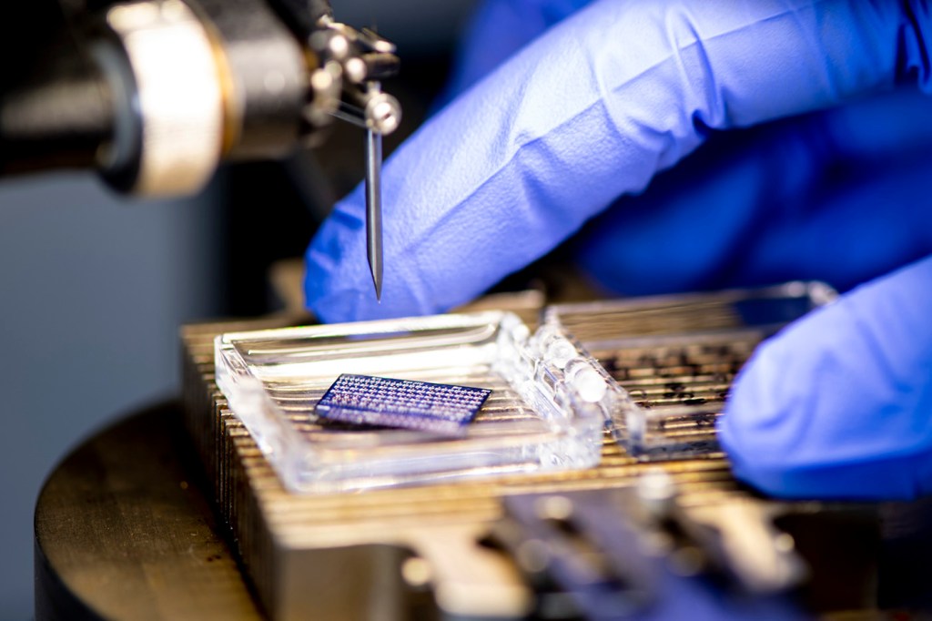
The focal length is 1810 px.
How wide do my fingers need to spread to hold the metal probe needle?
0.2 cm.
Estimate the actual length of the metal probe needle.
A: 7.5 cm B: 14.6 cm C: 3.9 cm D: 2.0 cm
D: 2.0 cm
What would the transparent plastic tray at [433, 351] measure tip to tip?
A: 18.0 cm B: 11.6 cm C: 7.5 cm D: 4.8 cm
D: 4.8 cm
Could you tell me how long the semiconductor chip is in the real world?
1.9 cm.
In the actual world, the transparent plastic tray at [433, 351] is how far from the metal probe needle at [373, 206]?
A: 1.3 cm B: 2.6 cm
B: 2.6 cm
